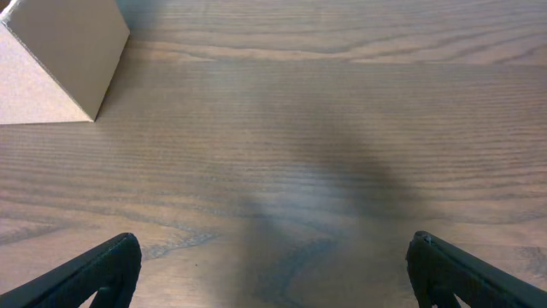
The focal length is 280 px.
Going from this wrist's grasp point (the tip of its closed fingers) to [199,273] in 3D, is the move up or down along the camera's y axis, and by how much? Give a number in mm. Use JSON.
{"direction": "down", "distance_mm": 43}

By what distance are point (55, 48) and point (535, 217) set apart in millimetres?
368

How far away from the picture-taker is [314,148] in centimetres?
22.8

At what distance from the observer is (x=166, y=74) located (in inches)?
11.02

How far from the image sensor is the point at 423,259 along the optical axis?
0.085 meters

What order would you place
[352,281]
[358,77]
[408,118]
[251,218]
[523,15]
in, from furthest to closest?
[523,15] → [358,77] → [408,118] → [251,218] → [352,281]

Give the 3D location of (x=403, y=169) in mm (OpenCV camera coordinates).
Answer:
(103, 13, 215)

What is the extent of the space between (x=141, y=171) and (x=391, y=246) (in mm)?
194

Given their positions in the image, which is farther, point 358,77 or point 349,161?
point 358,77

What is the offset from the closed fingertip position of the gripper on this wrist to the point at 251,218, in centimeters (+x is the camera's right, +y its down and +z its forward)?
(-1.4, 1.2, 10.3)

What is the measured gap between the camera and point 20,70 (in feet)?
0.640

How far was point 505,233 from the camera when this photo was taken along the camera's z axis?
7.36 inches

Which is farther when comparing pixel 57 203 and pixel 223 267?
pixel 57 203

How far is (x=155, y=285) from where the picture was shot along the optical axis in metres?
0.176

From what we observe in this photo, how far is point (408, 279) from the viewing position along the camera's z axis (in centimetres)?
17.4

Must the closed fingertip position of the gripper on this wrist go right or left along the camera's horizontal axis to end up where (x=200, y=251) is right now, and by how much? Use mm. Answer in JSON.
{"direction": "left", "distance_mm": 47}

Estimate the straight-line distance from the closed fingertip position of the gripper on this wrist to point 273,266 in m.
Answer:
0.094

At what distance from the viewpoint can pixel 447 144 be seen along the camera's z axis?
226 mm

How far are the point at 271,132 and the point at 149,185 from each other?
0.106 meters

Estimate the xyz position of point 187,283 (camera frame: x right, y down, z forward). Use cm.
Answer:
(-5.3, 8.3, 17.6)

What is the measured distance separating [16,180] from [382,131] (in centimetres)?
30.1

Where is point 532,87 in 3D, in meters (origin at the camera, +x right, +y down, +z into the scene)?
(0.245, -0.061, 0.257)

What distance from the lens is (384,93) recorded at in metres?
0.258

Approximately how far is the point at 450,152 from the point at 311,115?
0.383 ft

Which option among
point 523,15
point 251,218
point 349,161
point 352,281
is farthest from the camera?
point 523,15

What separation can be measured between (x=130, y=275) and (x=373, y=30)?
325 mm

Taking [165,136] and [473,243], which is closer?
[473,243]
